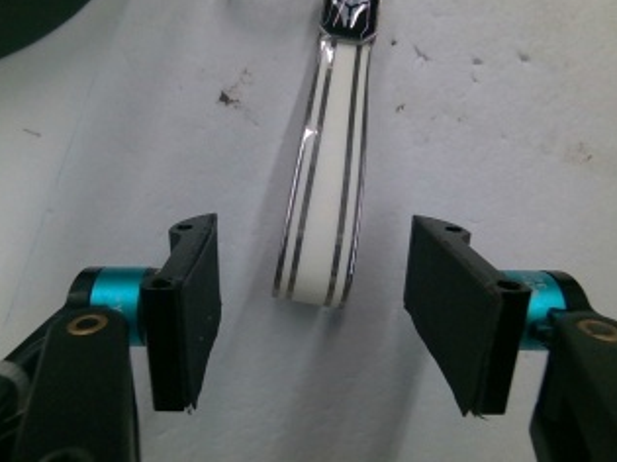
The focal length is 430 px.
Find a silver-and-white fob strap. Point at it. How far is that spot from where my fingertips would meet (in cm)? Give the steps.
Where the fingertips would meet: pixel (308, 255), depth ≈ 11.4 cm
Silver-and-white fob strap: pixel (316, 259), depth ≈ 9.9 cm
Ahead = object depth - fingertip depth = 9.9 - 11.4 = -1.5 cm
Right of the fingertips ≈ 0.1 cm
Down from the fingertips ≈ 0.0 cm
Total distance = √(ahead² + right² + down²) = √((-1.5)² + 0.1² + 0.0²) = 1.5 cm
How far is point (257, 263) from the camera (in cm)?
12.0
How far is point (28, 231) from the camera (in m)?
0.122
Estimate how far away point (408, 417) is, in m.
0.115
